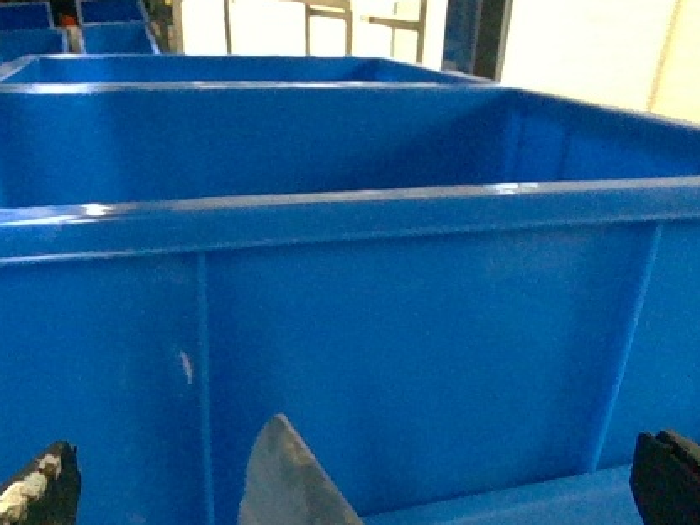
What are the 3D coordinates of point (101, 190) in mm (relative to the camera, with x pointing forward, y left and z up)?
(550, 204, 59)

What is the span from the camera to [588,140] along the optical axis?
0.554 m

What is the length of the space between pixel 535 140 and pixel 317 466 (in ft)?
1.713

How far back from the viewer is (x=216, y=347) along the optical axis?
253mm

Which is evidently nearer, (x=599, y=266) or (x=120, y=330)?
(x=120, y=330)

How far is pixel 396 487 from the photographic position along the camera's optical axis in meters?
0.315

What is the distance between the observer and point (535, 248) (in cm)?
28.5

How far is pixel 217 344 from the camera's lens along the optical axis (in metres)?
0.252

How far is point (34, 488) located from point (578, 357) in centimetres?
28.0

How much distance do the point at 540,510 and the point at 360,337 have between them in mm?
135

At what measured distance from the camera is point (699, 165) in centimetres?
43.7

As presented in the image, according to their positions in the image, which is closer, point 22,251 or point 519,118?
point 22,251

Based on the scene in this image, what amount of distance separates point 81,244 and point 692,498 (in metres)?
0.188

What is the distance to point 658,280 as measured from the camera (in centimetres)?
31.8

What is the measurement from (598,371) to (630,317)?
3.1 cm

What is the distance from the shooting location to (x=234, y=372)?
26.0cm

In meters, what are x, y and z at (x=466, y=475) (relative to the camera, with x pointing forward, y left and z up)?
(0.327, -0.057, -0.104)

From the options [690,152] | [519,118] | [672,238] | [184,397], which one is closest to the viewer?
[184,397]

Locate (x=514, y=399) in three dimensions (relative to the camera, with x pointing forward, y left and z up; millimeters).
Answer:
(316, -76, -64)

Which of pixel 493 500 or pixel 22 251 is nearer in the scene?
pixel 22 251

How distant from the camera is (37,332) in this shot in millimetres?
229

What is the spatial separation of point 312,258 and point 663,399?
0.709 feet

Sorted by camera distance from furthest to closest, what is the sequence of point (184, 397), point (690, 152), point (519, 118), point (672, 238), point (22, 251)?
point (519, 118)
point (690, 152)
point (672, 238)
point (184, 397)
point (22, 251)
